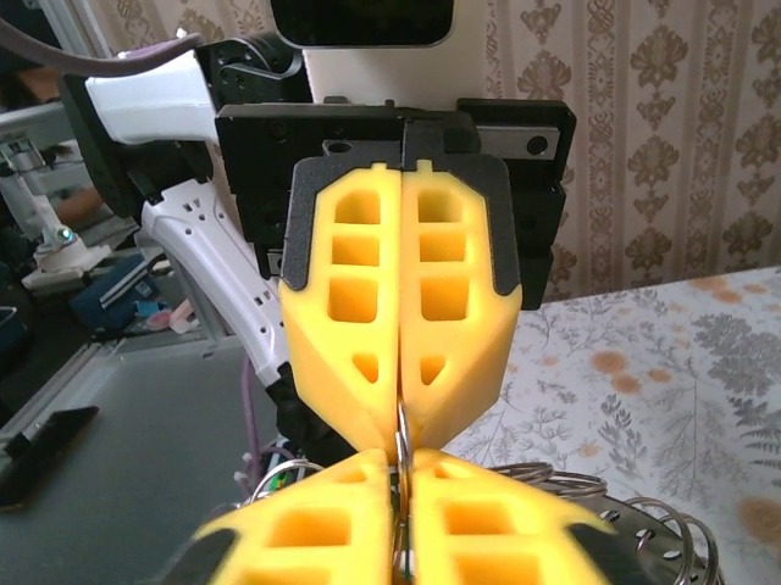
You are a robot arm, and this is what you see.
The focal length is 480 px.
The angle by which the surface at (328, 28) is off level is 76 degrees.
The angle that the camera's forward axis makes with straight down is 61 degrees.
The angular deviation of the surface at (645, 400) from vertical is 90 degrees.
